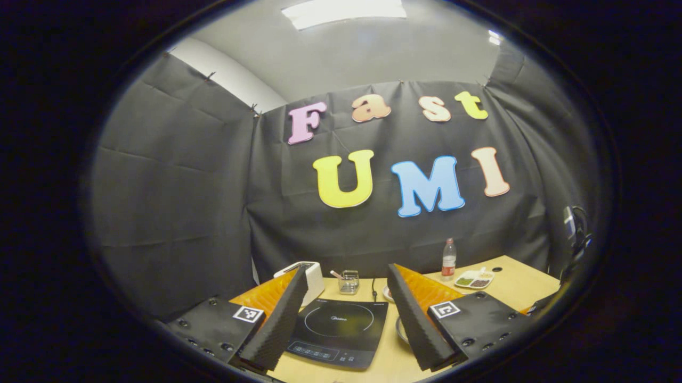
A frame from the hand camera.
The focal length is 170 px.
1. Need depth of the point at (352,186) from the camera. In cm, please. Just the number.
92.7
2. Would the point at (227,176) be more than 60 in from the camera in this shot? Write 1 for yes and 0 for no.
0
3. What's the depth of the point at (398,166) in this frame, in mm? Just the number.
875
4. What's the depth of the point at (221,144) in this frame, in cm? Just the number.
95.7
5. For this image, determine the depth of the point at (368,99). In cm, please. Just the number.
106.7
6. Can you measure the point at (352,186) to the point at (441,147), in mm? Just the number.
592
